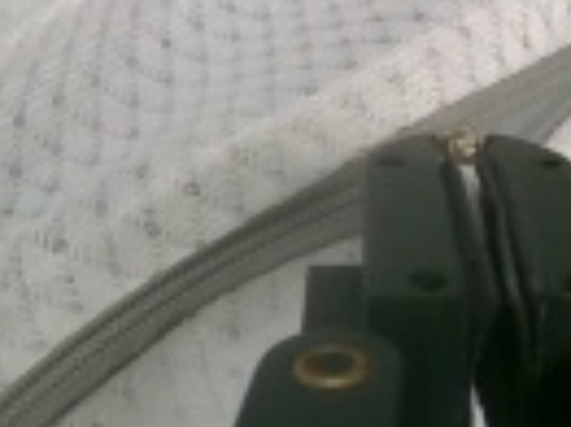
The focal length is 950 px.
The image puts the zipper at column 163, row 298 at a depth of 0.117 m.
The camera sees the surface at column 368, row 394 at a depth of 0.067 m.
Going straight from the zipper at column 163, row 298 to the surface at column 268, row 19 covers 0.051 m.
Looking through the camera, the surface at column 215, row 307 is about 0.125 m away.
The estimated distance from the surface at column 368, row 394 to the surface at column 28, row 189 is 0.063 m.
